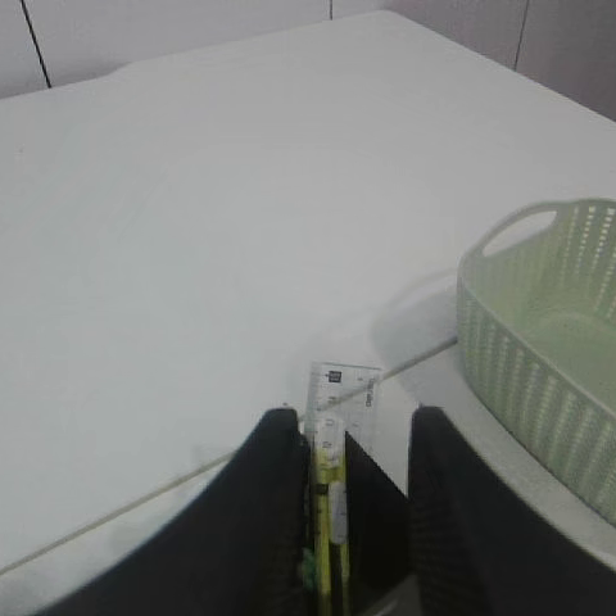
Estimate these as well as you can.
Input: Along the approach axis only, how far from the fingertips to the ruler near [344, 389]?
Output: about 127 millimetres
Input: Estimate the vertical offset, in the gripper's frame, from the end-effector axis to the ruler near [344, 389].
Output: down: 61 millimetres
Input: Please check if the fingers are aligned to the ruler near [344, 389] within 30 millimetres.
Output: no
